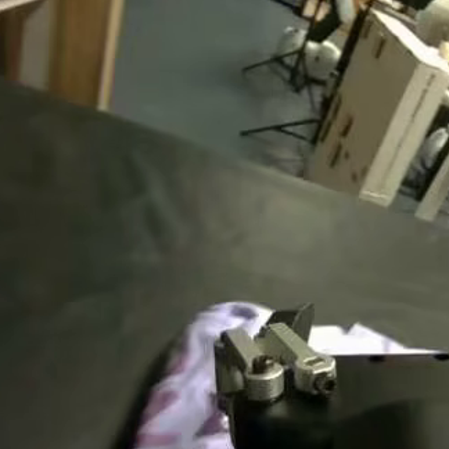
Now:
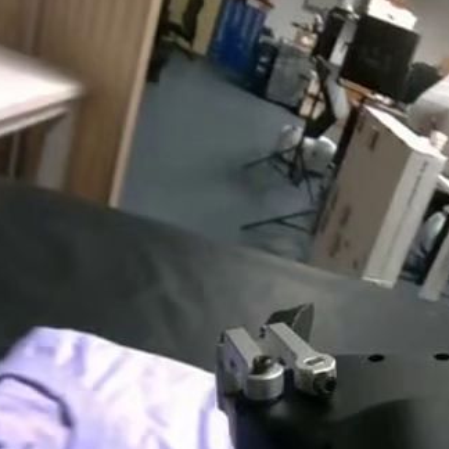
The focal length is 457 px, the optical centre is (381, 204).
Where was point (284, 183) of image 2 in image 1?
[285, 89]
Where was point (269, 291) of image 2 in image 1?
[264, 206]
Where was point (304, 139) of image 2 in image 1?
[306, 42]
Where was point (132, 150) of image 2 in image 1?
[125, 45]
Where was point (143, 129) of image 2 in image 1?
[136, 23]
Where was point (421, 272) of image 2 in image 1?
[421, 188]
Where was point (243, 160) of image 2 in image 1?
[242, 62]
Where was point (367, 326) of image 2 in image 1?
[363, 246]
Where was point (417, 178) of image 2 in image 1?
[423, 91]
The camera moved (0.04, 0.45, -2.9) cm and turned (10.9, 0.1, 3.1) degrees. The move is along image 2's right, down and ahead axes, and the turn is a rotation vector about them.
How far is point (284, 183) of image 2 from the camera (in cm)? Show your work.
In image 1: (285, 89)
Lens distortion: small
Corrected for the turn = (285, 89) rotated by (-10.9, -0.1, -3.1) degrees = (283, 183)
Shift in x = 283 - 284 = -1 px, too small to triangulate
Depth by eye ≈ 333.5 cm
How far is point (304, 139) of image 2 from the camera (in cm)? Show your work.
In image 1: (306, 42)
Lens distortion: small
Corrected for the turn = (306, 42) rotated by (-10.9, -0.1, -3.1) degrees = (303, 139)
Shift in x = 303 - 304 = -1 px, too small to triangulate
Depth by eye ≈ 362.6 cm
